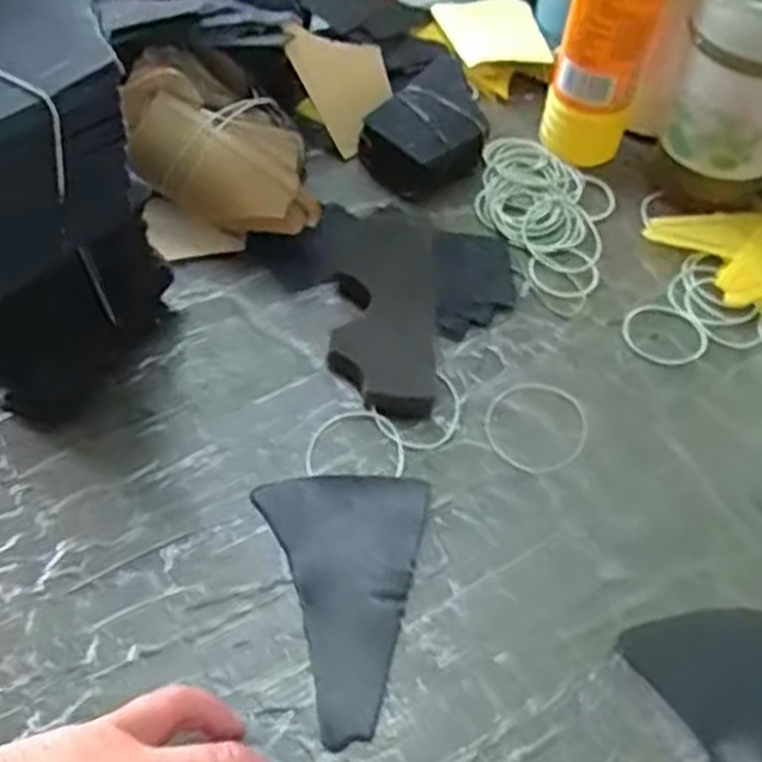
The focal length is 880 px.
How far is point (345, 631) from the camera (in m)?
0.403
